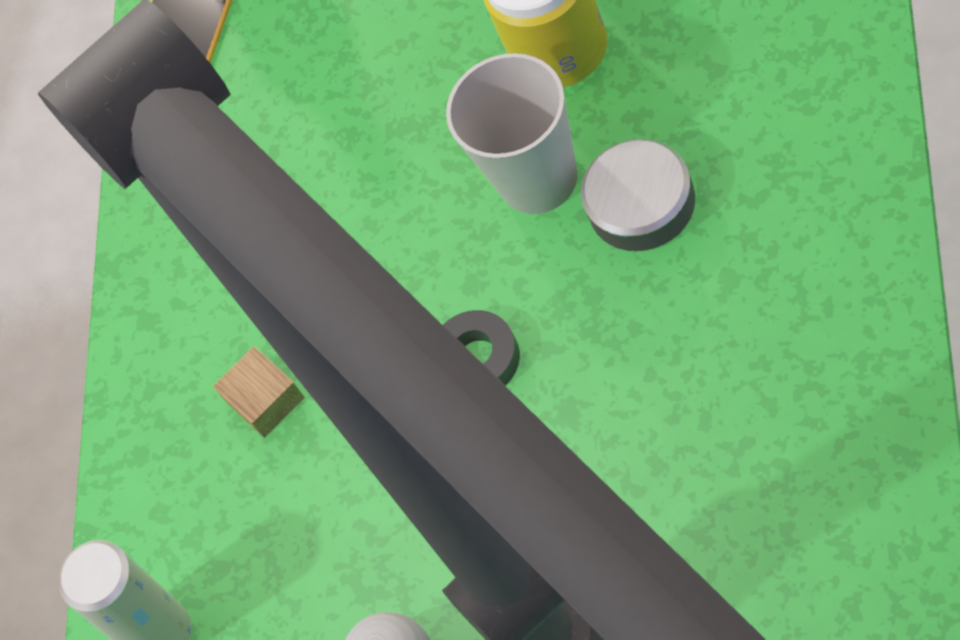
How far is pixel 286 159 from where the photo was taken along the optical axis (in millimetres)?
1888

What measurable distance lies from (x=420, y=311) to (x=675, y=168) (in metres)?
0.770

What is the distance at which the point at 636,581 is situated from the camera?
0.941m

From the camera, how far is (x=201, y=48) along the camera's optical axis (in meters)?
1.951

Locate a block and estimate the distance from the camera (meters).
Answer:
[259,391], 1.762 meters

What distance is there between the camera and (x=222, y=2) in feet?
6.456

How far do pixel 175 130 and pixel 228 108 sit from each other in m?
0.883

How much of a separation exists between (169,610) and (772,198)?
0.552 meters

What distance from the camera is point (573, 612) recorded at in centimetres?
161.2

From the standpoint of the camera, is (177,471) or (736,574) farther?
(177,471)

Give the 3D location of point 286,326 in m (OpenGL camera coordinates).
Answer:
(-0.103, -0.003, -1.216)

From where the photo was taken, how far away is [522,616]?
4.945ft

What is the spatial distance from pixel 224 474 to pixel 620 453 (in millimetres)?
312

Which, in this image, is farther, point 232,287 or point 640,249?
point 640,249

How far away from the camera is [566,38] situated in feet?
5.875

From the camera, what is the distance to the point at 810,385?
5.518 feet

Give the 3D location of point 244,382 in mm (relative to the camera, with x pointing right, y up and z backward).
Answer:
(-182, -48, -1769)

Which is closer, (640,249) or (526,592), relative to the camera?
(526,592)
